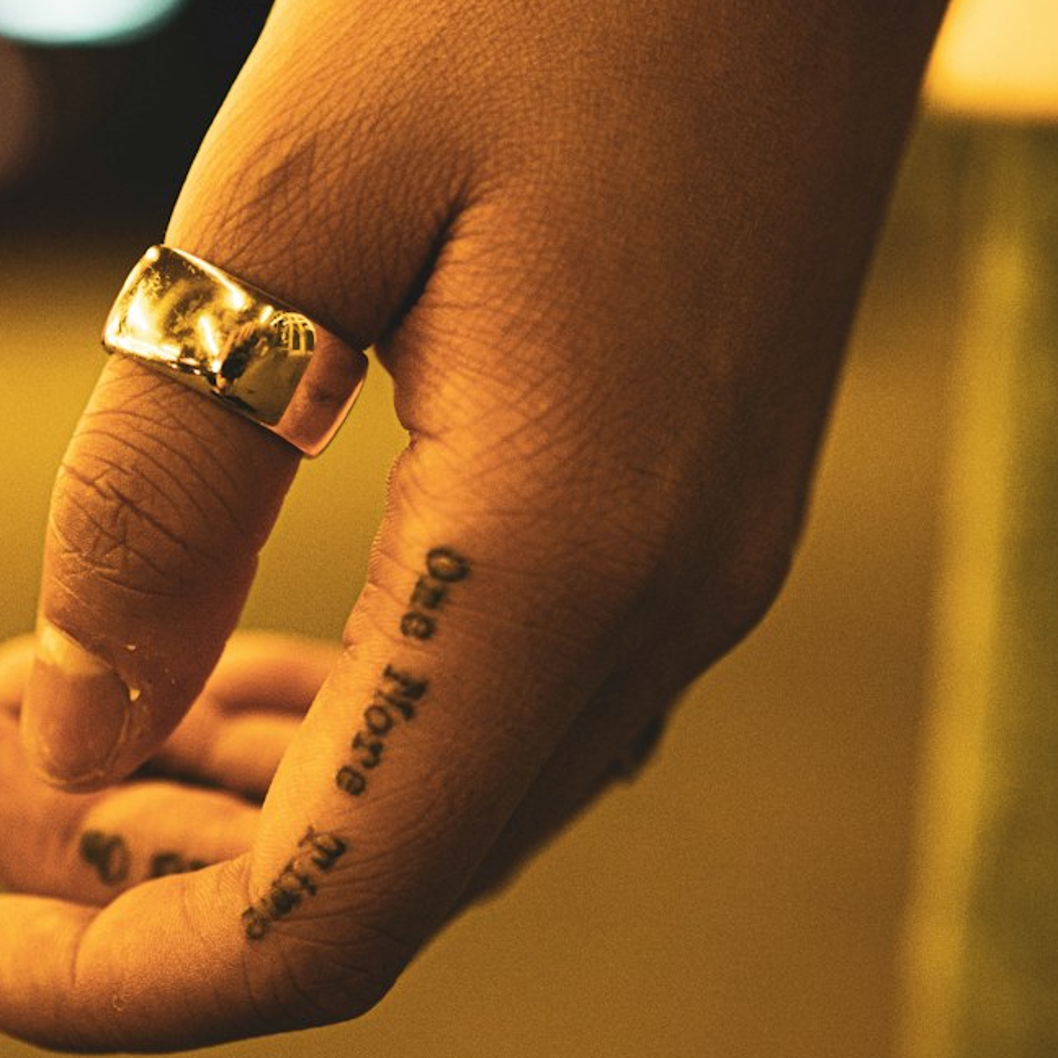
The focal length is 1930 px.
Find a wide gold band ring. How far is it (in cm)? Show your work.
Location: (236, 345)
Edges: (123, 285), (350, 409)
Span in pixels = √((350 − 123)² + (409 − 285)²) = 259 px
Actual span ≈ 2.2 cm
Depth = focal length × actual span ÷ span in pixels = 1930 × 2.2 ÷ 259 = 16.4 cm
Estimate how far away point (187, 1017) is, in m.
0.176
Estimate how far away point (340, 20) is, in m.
0.167
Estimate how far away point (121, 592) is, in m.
0.166
